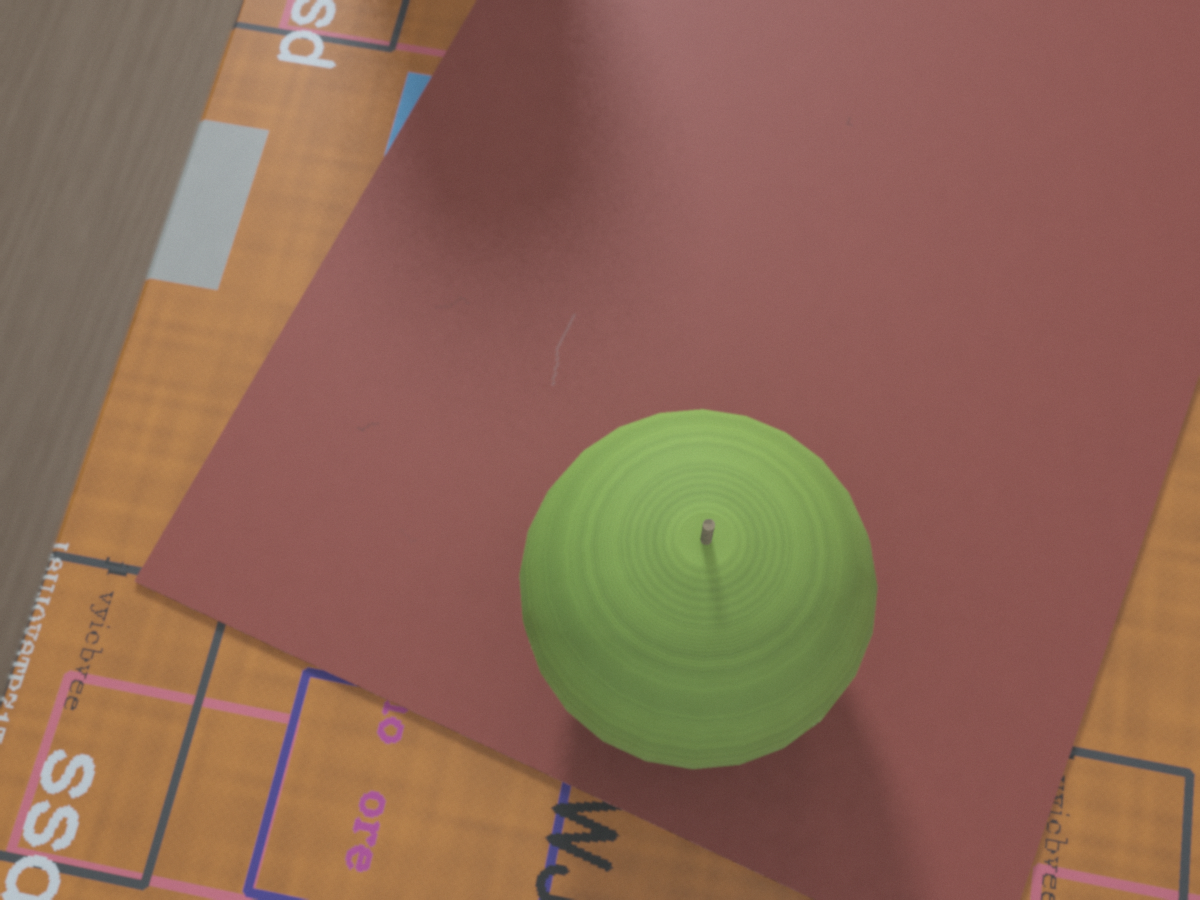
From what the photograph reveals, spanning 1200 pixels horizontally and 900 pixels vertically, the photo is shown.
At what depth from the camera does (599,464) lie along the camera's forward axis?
31.6 cm

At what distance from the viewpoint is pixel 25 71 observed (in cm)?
155.1

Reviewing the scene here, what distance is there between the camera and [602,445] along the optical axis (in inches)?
12.74

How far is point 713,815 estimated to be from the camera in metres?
0.352

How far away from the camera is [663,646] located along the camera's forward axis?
0.295 metres

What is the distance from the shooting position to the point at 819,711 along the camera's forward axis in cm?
31.4

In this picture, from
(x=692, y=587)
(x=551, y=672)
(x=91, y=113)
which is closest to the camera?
(x=692, y=587)

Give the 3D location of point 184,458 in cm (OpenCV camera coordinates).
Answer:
(-11.3, 0.2, 38.8)

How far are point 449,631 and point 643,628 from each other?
8.8cm

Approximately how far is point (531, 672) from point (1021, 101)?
222 mm

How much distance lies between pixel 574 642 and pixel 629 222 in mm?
151

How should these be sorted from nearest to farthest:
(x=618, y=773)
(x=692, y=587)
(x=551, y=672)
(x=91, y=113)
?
1. (x=692, y=587)
2. (x=551, y=672)
3. (x=618, y=773)
4. (x=91, y=113)

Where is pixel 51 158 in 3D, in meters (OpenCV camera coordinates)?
(-0.580, -0.308, 1.512)

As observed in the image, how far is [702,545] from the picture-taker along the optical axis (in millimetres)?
297

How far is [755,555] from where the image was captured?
0.975ft

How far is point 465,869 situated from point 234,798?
61 mm

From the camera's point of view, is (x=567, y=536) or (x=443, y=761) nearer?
(x=567, y=536)

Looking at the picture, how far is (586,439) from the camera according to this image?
1.270 ft

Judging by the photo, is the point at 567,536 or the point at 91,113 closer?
the point at 567,536

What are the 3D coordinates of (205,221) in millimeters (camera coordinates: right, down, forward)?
(-114, -66, 414)

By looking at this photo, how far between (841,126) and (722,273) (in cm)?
6.0

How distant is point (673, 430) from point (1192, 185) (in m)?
0.196
